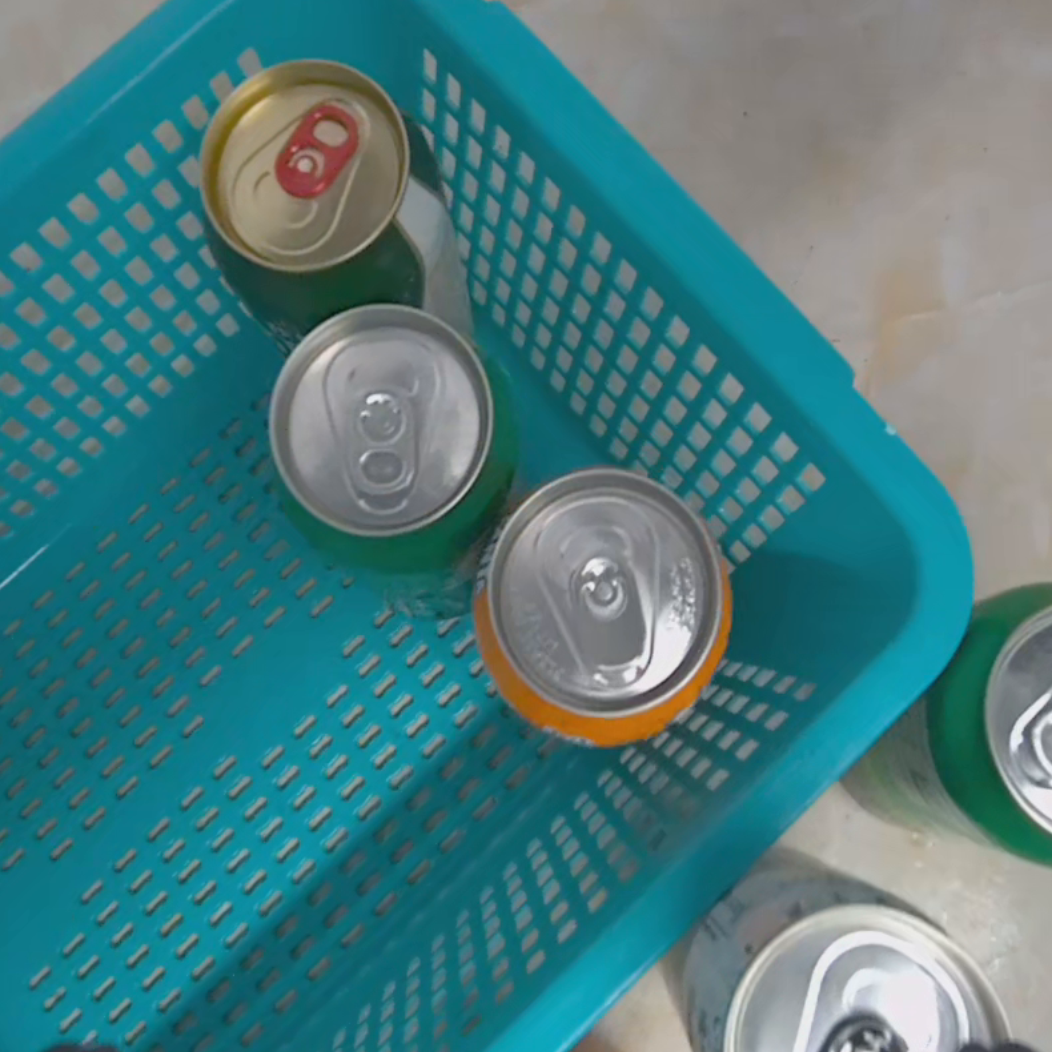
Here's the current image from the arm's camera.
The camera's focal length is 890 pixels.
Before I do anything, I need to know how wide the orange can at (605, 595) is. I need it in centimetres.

5.7

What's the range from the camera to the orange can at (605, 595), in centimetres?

20.5

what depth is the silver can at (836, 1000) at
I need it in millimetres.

167

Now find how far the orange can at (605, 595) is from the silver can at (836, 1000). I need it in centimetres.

8.7

